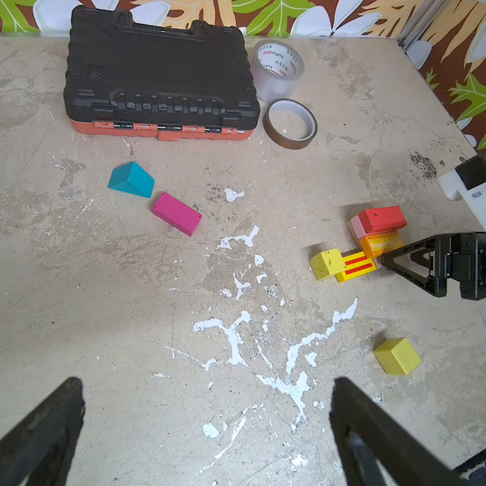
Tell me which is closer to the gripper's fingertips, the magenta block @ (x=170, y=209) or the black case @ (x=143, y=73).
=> The magenta block
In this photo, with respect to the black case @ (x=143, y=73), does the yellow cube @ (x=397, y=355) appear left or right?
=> Right
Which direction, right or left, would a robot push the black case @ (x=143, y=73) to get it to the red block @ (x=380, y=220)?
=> Right
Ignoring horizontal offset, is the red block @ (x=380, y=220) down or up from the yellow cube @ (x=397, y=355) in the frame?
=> Up
